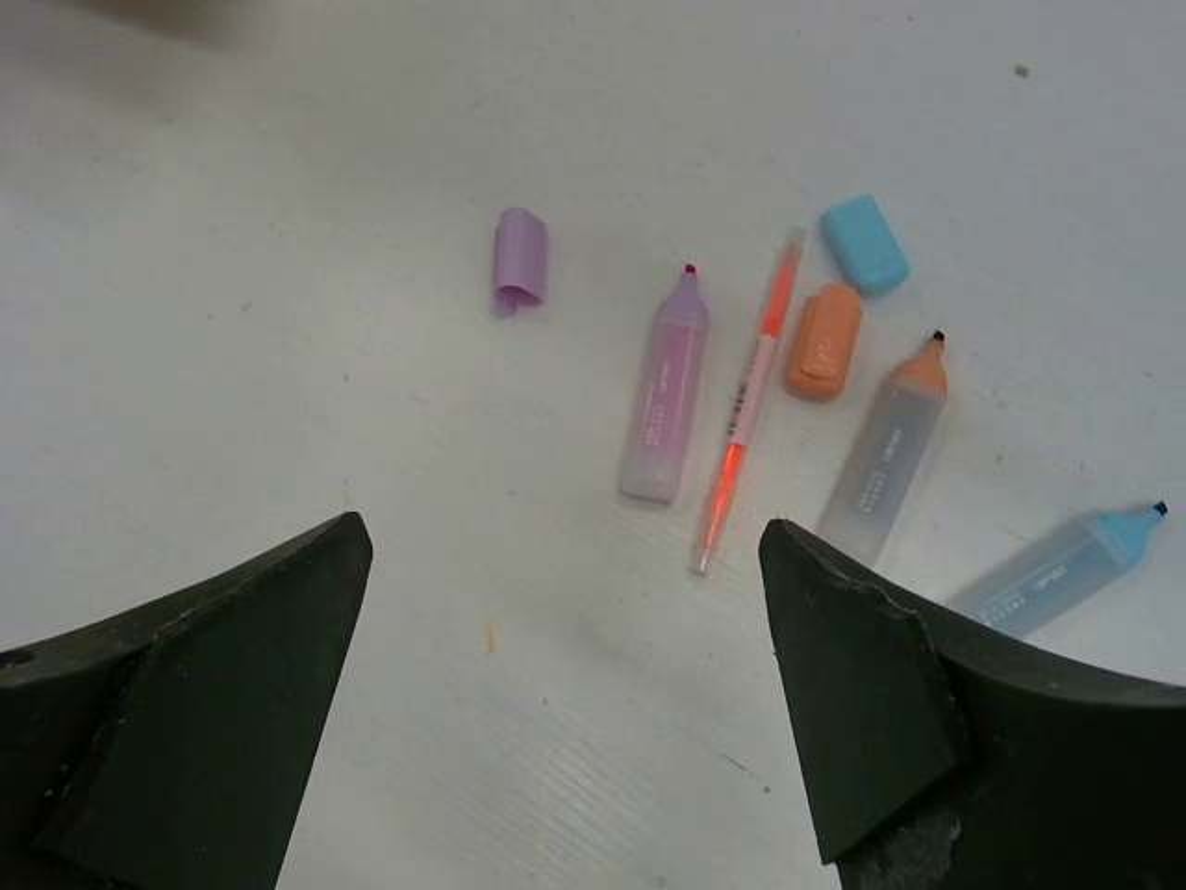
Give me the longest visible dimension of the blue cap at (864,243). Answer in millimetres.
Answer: Probably 43 mm.
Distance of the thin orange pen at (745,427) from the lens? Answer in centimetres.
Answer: Estimated at 30 cm.
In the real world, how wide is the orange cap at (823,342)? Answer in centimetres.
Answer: 2 cm
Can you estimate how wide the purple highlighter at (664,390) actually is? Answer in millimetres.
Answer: Somewhere near 25 mm.
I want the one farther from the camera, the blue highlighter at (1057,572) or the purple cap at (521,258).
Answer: The purple cap is further away.
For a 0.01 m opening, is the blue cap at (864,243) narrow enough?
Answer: no
